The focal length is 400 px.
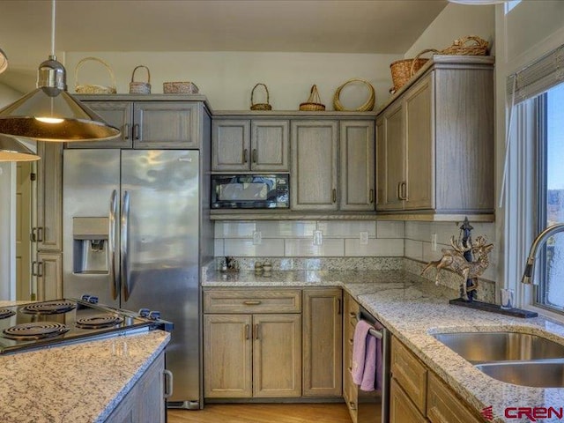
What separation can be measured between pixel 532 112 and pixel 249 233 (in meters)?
2.21

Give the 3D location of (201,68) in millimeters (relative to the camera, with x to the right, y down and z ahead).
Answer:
(-701, -1244, 3439)

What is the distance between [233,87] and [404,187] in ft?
5.89

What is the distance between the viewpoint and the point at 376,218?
3.11 metres

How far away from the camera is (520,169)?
1.92 m

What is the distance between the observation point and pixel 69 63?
3467 mm

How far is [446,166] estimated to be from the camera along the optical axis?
2018mm

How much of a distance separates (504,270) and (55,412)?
6.40ft

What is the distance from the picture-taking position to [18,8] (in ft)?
8.80

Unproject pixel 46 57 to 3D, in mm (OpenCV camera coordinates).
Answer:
(-2144, -1399, 3600)

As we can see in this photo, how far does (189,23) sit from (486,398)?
2.90 meters

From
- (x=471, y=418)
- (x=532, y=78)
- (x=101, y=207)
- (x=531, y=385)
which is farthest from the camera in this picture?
(x=101, y=207)

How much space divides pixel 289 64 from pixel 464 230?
217 centimetres

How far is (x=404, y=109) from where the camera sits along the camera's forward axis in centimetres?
244

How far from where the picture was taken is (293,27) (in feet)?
9.66

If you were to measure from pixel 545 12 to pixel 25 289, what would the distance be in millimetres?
5777

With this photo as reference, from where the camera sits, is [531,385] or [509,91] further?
[509,91]

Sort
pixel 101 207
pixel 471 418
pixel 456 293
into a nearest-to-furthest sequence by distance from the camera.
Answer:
pixel 471 418
pixel 456 293
pixel 101 207

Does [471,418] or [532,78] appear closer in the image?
[471,418]

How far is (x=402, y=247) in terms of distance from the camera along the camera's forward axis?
3428 mm

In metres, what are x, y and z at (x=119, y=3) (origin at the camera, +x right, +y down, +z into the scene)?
(-1.08, -1.37, 2.62)

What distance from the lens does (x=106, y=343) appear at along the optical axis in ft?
4.61

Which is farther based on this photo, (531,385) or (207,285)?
(207,285)
